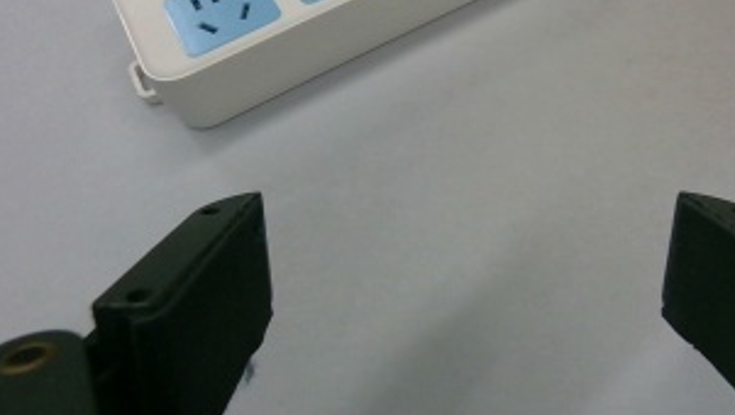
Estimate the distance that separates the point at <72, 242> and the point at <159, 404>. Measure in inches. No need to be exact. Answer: 5
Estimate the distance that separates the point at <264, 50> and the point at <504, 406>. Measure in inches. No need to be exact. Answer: 5
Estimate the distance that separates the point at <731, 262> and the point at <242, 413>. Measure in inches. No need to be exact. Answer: 5
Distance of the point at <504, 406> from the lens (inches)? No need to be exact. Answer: 6
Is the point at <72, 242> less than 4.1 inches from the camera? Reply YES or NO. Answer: NO.
